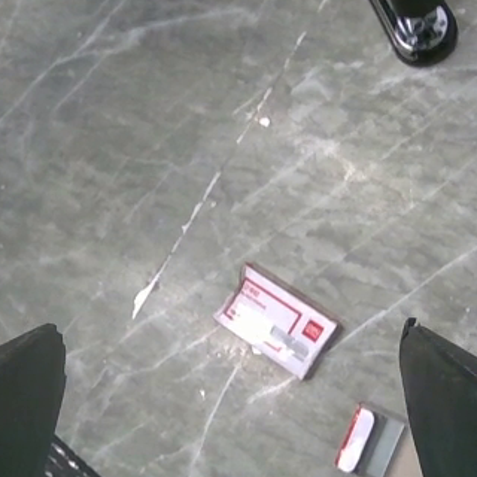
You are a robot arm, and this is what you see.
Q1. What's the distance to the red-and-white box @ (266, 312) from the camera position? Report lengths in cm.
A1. 34.7

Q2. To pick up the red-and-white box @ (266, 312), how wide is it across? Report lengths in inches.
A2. 1.6

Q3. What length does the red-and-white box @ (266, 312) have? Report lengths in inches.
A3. 2.5

